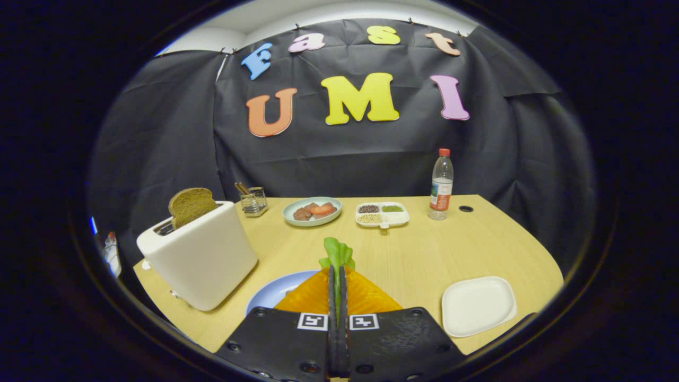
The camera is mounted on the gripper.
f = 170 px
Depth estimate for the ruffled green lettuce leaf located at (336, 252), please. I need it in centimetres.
15.4 cm
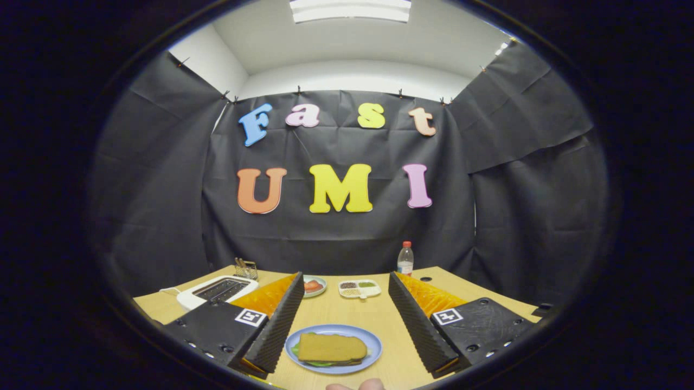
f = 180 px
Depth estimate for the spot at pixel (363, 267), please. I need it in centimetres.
93.2 cm
